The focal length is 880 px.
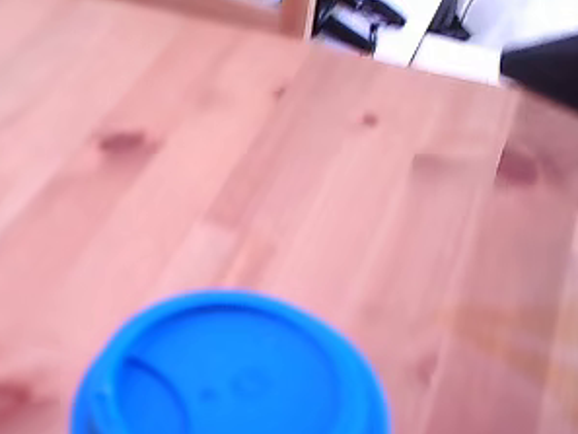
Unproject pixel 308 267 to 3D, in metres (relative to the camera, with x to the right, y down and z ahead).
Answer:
(0.010, 0.026, 0.454)

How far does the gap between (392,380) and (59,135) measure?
0.252m

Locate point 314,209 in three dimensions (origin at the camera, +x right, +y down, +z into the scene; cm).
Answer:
(1.4, -0.4, 48.9)

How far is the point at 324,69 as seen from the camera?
59.6 cm

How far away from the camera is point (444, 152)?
535mm

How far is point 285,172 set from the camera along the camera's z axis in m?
0.510

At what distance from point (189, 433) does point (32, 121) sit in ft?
1.546

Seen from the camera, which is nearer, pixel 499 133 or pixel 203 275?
pixel 203 275

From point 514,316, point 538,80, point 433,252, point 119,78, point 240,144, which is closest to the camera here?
point 538,80

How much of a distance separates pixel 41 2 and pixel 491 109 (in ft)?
1.069

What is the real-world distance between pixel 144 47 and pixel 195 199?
0.162 metres

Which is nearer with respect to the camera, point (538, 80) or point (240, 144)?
point (538, 80)

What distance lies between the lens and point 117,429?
0.085 meters

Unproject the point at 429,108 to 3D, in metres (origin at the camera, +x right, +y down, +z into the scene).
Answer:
(0.087, -0.068, 0.569)

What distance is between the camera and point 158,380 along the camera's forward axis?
0.094 metres

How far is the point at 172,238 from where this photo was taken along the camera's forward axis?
46.2 centimetres

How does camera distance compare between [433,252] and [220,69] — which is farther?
[220,69]

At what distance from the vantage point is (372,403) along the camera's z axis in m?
0.096

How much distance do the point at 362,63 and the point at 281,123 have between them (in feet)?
0.297

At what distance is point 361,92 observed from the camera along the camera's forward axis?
577 millimetres

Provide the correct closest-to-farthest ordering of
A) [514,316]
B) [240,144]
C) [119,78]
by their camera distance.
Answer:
[514,316] → [240,144] → [119,78]

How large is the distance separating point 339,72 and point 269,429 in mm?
517

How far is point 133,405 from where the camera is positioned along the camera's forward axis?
0.092m
